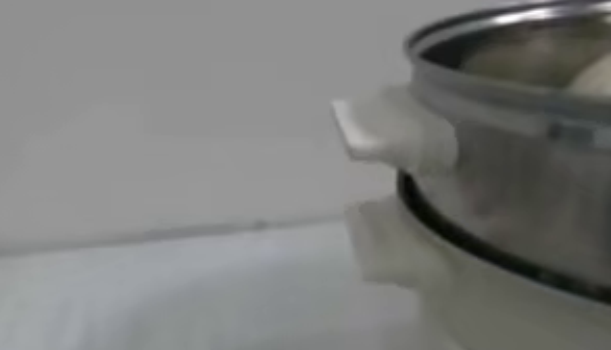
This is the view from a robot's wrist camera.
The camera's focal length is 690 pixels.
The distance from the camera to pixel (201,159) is 661 mm.
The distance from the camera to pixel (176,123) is 647 mm.
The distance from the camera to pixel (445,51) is 396 mm.
